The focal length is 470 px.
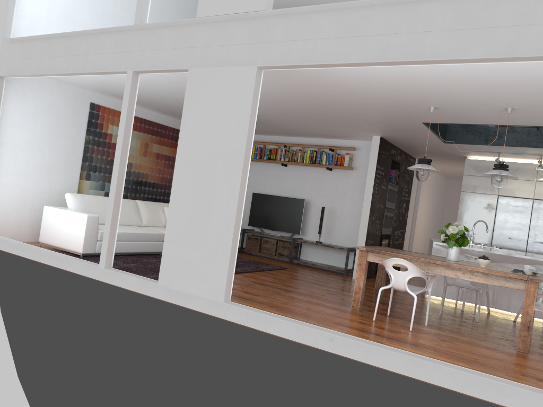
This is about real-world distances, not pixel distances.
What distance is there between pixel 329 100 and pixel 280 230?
3844 millimetres

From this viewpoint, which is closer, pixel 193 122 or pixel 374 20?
pixel 374 20

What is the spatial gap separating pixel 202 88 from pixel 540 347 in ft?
14.2

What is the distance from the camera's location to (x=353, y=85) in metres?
5.19

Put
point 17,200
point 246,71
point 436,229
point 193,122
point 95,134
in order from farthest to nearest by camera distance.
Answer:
point 436,229
point 95,134
point 17,200
point 193,122
point 246,71

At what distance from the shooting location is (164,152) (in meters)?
9.28

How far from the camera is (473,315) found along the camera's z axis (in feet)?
20.6

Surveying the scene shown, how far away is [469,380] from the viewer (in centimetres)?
315

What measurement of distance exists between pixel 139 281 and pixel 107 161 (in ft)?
13.1

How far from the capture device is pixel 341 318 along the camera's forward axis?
491cm

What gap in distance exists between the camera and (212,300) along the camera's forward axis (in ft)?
14.1

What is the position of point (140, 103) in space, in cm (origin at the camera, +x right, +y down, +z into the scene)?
(-229, -175, 820)

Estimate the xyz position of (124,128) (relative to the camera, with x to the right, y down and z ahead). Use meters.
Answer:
(-1.53, -0.79, 4.92)

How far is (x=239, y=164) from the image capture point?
4.13m

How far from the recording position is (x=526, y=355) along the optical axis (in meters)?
4.47

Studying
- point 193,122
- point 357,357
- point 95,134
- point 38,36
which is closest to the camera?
point 357,357

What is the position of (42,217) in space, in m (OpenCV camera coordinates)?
(-3.54, 0.21, 7.25)

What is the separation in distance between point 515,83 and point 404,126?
266cm

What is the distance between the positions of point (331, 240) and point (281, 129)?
2327 millimetres

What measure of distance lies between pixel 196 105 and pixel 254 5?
104cm

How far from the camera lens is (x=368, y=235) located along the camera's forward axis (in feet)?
26.8

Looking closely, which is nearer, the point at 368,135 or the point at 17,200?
the point at 17,200

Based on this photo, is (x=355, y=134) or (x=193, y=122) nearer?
(x=193, y=122)
